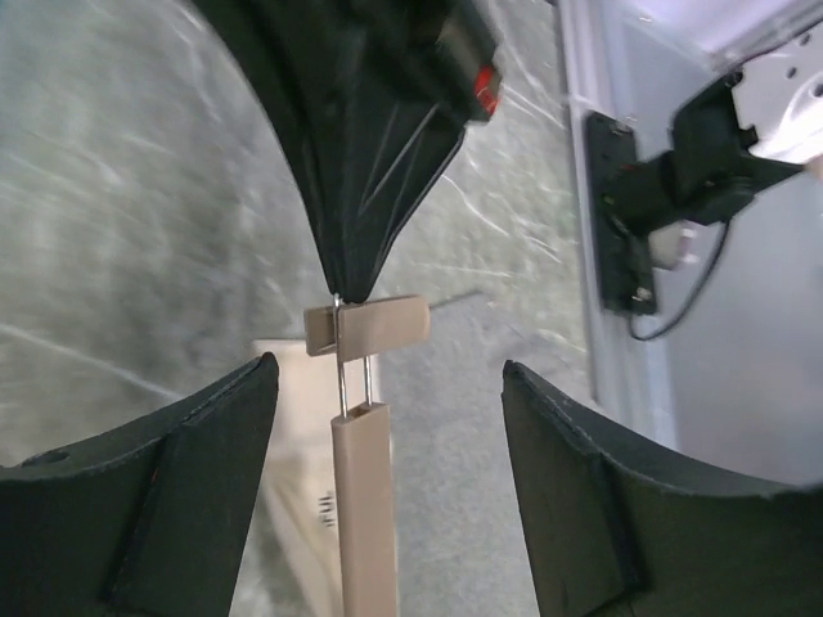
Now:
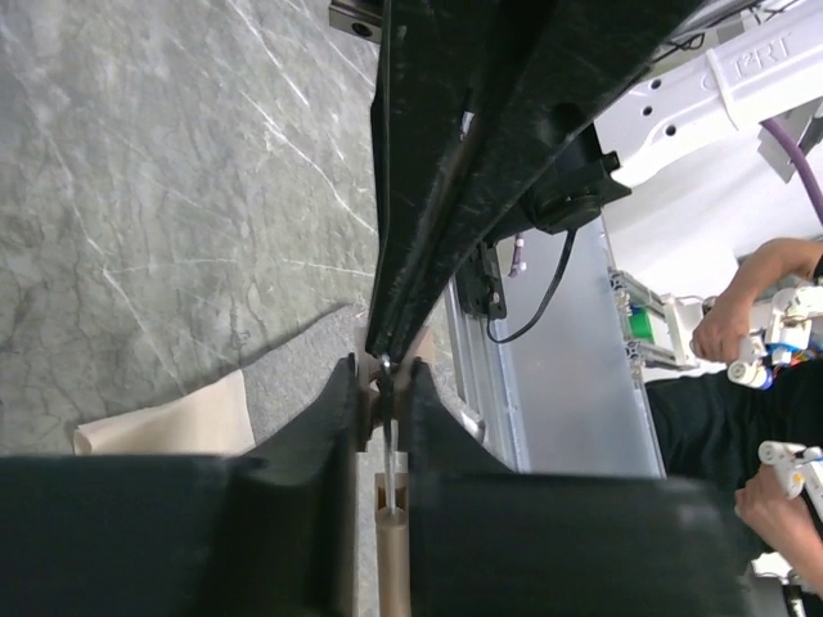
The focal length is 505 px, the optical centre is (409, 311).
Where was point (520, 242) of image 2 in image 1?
[688, 233]
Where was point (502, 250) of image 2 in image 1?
[660, 242]
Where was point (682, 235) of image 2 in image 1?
out of view
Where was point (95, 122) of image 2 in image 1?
[266, 166]
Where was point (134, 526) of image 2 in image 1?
on the gripper
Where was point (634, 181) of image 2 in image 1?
[801, 163]
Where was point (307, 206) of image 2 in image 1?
[436, 214]
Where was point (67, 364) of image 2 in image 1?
[240, 344]
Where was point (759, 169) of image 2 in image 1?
out of view
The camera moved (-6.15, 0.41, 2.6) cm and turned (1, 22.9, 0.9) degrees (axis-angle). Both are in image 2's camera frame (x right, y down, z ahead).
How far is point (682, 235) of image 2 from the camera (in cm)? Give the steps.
In image 1: out of view, so can't triangulate
Estimated depth ≈ 172.8 cm
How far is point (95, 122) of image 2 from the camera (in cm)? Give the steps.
In image 1: (266, 166)
Lens distortion: small
With the camera's turn undone = (266, 166) rotated by (-1, -22.9, -0.9) degrees = (3, 148)
Shift in x = 3 - 95 = -92 px
Pixels from centre = 3 - 409 = -406 px
Depth = (focal length × move right - pixels from centre × move ahead) / shift = (505 × (-6.15) - (-406) × 2.6) / (-92) = (-3105.75 - (-1055.6)) / (-92) = -2050.15 / (-92) = 22.3 cm
